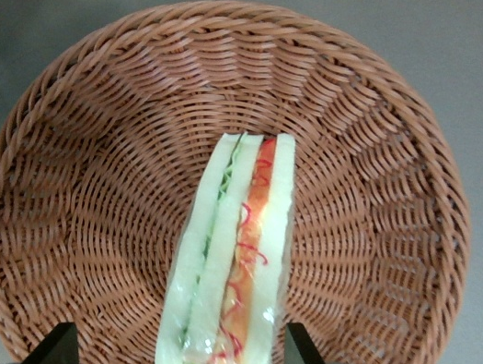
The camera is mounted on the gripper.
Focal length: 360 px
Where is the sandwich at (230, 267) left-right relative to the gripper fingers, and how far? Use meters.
right 0.018 meters

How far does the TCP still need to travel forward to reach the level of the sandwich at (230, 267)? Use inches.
0.4 inches

